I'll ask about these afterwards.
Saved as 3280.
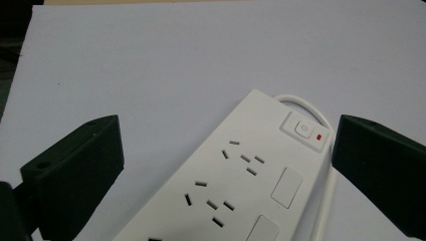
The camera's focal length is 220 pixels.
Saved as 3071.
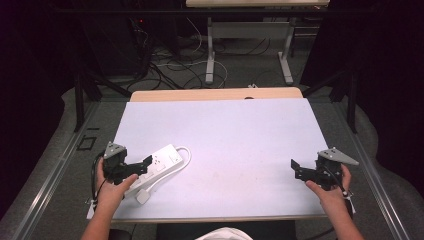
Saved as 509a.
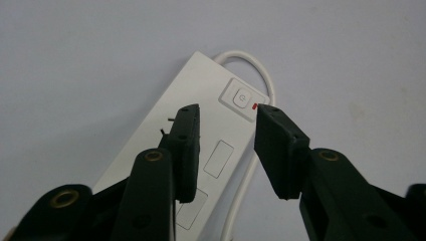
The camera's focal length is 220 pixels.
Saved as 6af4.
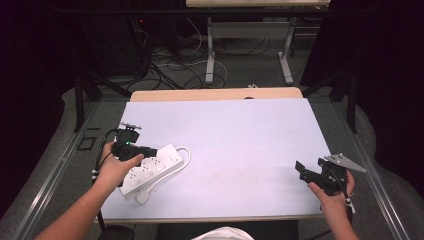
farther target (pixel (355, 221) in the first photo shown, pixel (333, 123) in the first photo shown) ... Pixel (333, 123) in the first photo shown
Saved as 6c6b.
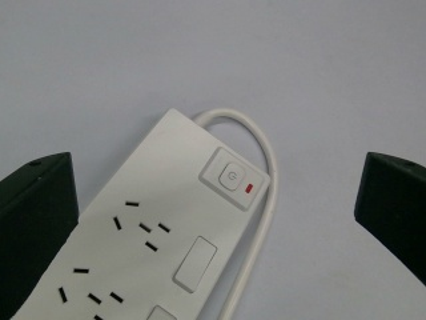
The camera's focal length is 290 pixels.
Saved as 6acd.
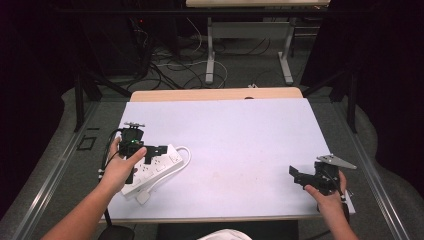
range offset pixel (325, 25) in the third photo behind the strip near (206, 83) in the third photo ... 8.3 cm
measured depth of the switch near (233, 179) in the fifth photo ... 19.0 cm
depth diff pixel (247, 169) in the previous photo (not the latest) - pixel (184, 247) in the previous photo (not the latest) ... 2.8 cm
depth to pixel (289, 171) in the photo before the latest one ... 23.7 cm
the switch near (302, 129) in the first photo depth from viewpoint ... 19.0 cm
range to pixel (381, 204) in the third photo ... 5.6 cm
